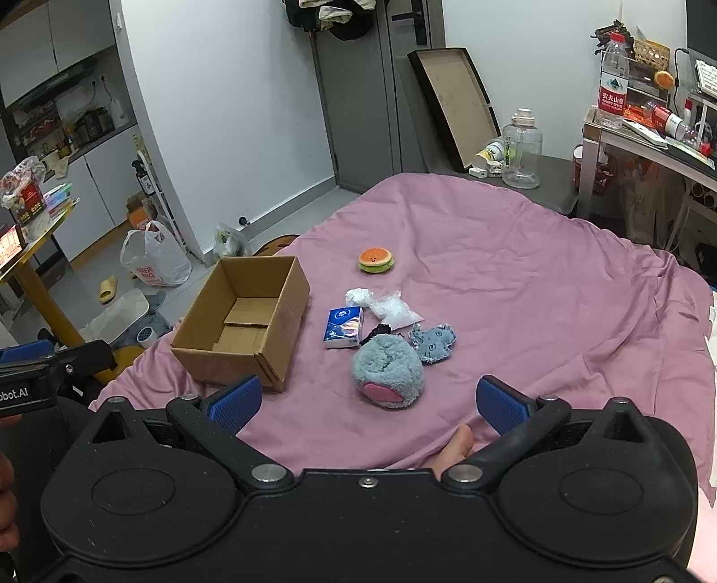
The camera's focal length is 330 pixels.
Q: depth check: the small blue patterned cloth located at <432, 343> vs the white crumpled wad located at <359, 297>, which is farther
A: The white crumpled wad
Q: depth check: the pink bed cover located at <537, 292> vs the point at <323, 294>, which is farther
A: The point at <323, 294>
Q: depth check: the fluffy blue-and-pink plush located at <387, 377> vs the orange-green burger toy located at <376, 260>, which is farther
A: The orange-green burger toy
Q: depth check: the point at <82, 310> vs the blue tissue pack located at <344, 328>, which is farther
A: The point at <82, 310>
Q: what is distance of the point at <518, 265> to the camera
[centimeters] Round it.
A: About 56 cm
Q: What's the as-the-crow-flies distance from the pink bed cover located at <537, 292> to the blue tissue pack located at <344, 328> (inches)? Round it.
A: About 12 in
